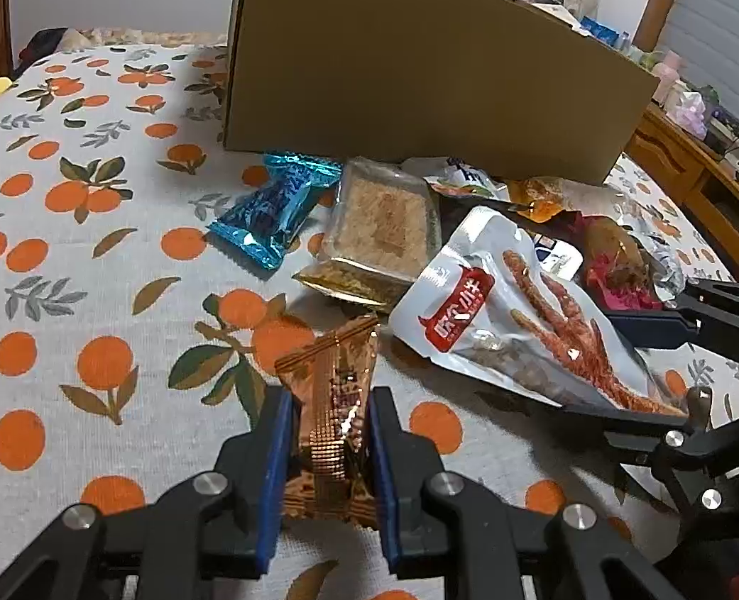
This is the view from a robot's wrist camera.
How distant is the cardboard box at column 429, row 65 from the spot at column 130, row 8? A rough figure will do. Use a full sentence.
The 3D distance between the spot at column 130, row 8 and the cardboard box at column 429, row 65 comes to 202 centimetres.
